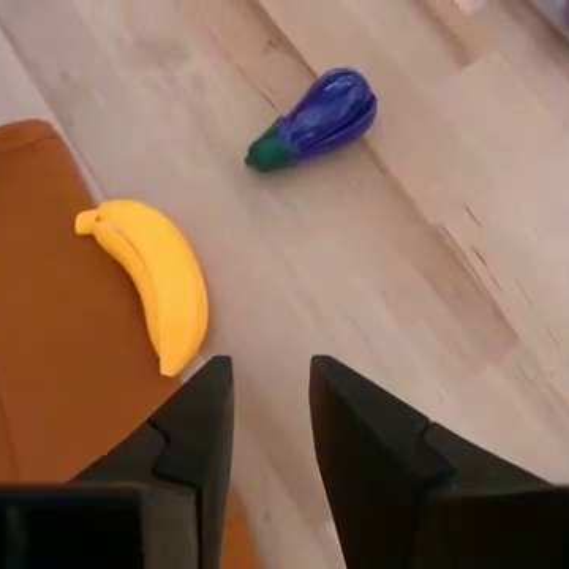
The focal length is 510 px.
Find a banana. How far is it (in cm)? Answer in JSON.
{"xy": [130, 228], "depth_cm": 25.5}
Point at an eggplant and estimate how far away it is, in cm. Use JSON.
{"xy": [331, 119], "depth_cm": 26.2}
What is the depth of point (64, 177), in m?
0.284
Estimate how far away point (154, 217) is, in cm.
25.8
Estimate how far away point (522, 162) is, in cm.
27.8
